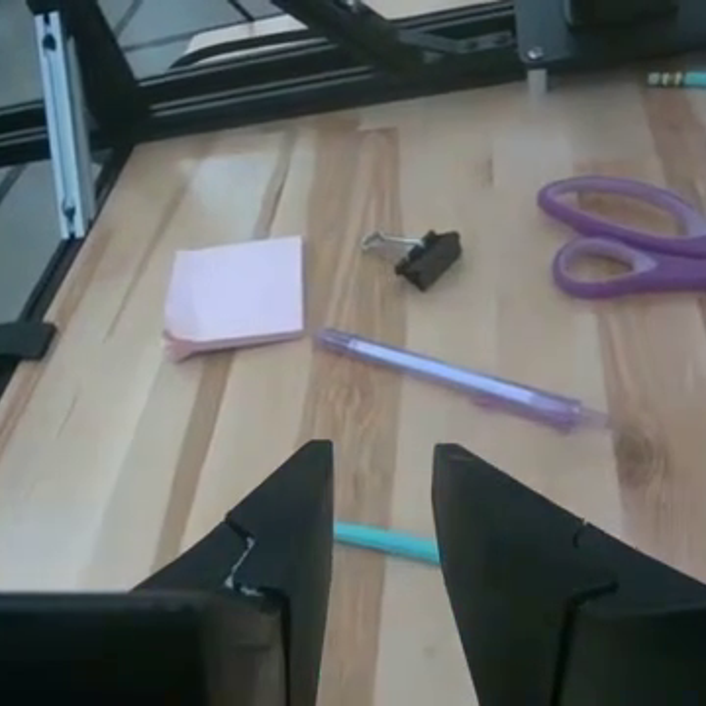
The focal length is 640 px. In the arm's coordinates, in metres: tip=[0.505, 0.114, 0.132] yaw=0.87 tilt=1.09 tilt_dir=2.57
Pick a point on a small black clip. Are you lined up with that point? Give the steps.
Small black clip: pixel (432, 253)
Spot straight below the gripper: (453, 679)
Gap right in the image ≈ 0.015 m (measured parallel to the ground, though from here the point appears left of the landing spot)
Gap up in the image ≈ 0.195 m
Image right, in the arm's axes = (cos(yaw), sin(yaw)) = (cos(0.87), sin(0.87)) = (0.645, 0.764)
Image up, in the arm's axes = (-sin(yaw), cos(yaw)) = (-0.764, 0.645)
Move = gap right × image right + gap up × image up = 0.015 × (0.645, 0.764) + 0.195 × (-0.764, 0.645) = (-0.139, 0.137) m
Target = tip + move = (0.505, 0.114) + (-0.139, 0.137) = (0.366, 0.251) m
Length of the move = √((-0.139)² + 0.137²) = 0.195 m
Lined up (within 0.02 m)? 0.195 ≥ 0.02, so no
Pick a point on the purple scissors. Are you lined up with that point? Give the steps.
Purple scissors: pixel (689, 263)
Spot straight below the gripper: (453, 679)
Gap right in the image ≈ 0.129 m
Gap up in the image ≈ 0.165 m
Image right, in the arm's axes = (cos(yaw), sin(yaw)) = (cos(0.87), sin(0.87)) = (0.645, 0.764)
Image up, in the arm's axes = (-sin(yaw), cos(yaw)) = (-0.764, 0.645)
Move = gap right × image right + gap up × image up = 0.129 × (0.645, 0.764) + 0.165 × (-0.764, 0.645) = (-0.043, 0.205) m
Target = tip + move = (0.505, 0.114) + (-0.043, 0.205) = (0.462, 0.319) m
Length of the move = √((-0.043)² + 0.205²) = 0.209 m
Lined up (within 0.02 m)? 0.209 ≥ 0.02, so no
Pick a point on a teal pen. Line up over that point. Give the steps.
Teal pen: pixel (667, 79)
Spot straight below the gripper: (453, 679)
Gap right in the image ≈ 0.170 m
Gap up in the image ≈ 0.318 m
Image right, in the arm's axes = (cos(yaw), sin(yaw)) = (cos(0.87), sin(0.87)) = (0.645, 0.764)
Image up, in the arm's axes = (-sin(yaw), cos(yaw)) = (-0.764, 0.645)
Move = gap right × image right + gap up × image up = 0.170 × (0.645, 0.764) + 0.318 × (-0.764, 0.645) = (-0.133, 0.335) m
Target = tip + move = (0.505, 0.114) + (-0.133, 0.335) = (0.372, 0.449) m
Length of the move = √((-0.133)² + 0.335²) = 0.360 m
Lined up before the move (within 0.02 m)? 0.360 ≥ 0.02, so no
